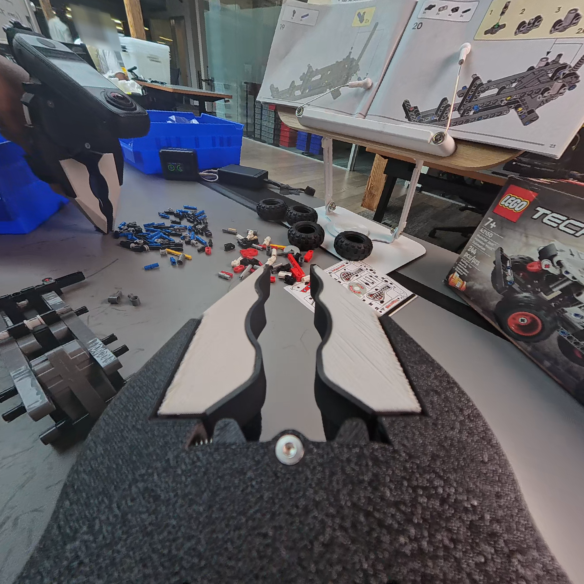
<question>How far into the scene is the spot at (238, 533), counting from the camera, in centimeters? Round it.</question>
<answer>Approximately 4 centimeters</answer>
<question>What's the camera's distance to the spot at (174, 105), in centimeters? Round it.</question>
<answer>Approximately 303 centimeters</answer>
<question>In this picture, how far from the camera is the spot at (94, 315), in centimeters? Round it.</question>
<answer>Approximately 23 centimeters</answer>
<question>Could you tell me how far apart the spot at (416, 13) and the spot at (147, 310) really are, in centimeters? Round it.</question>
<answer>Approximately 43 centimeters</answer>
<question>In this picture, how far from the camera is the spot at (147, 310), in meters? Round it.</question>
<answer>Approximately 0.25 meters</answer>
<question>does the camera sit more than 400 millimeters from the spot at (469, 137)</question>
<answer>No</answer>
